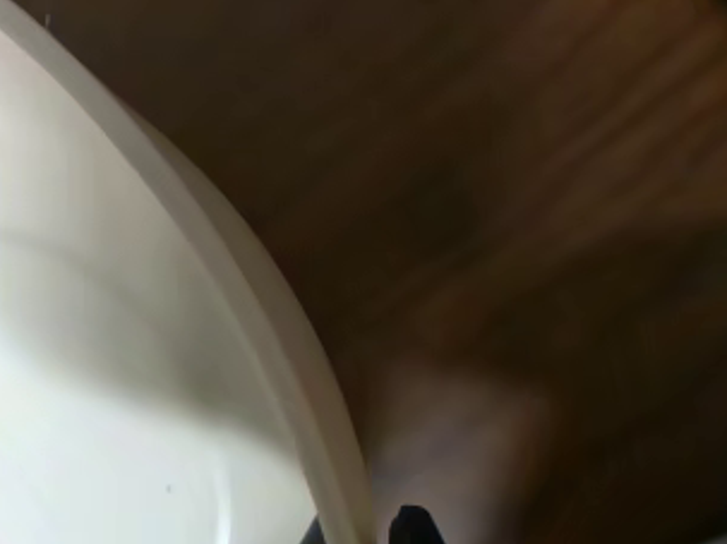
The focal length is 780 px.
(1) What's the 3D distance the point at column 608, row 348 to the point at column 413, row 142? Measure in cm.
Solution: 4.9
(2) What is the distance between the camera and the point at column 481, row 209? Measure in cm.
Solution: 13.7
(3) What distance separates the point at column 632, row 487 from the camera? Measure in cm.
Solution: 13.5
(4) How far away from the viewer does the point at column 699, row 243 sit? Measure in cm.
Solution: 13.3
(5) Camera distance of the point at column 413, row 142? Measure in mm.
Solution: 137
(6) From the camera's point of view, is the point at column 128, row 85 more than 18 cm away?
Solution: no
